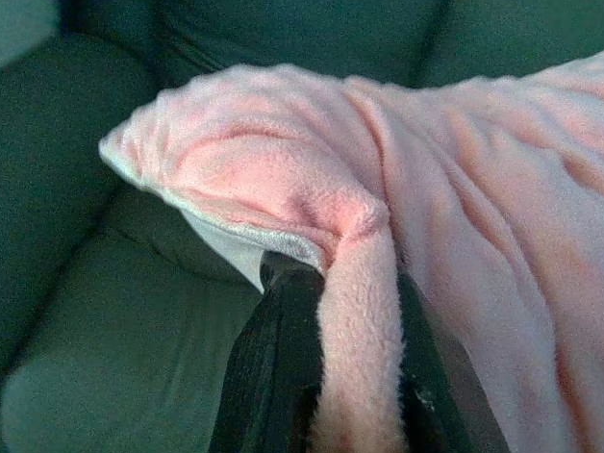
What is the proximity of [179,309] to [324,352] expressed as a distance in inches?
19.73

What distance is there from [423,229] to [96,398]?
45.7 centimetres

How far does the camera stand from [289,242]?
0.266 feet

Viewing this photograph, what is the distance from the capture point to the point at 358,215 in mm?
78

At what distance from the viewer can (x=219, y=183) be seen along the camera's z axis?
10.1 centimetres

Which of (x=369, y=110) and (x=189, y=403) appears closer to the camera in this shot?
(x=369, y=110)

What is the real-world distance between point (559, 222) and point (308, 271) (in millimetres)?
81

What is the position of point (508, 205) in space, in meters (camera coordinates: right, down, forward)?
(0.063, -0.006, 0.117)

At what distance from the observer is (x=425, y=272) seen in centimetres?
9.4

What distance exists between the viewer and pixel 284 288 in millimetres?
69

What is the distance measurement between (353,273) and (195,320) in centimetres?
49.2

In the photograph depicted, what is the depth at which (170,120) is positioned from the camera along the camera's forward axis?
0.143 m

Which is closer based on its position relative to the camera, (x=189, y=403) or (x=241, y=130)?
(x=241, y=130)

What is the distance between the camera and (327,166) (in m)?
0.090

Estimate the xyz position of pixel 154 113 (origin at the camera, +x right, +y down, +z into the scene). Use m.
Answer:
(-0.059, -0.045, 0.156)

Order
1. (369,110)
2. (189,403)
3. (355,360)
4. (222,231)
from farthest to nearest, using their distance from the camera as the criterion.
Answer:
1. (189,403)
2. (369,110)
3. (222,231)
4. (355,360)

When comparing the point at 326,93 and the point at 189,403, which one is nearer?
the point at 326,93

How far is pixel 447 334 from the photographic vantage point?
0.065 meters

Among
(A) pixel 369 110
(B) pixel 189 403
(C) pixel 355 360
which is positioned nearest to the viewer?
(C) pixel 355 360

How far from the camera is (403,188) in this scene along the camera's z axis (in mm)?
108

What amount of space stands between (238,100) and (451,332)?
0.320 ft

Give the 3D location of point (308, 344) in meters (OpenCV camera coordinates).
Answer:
(0.001, 0.018, 0.061)
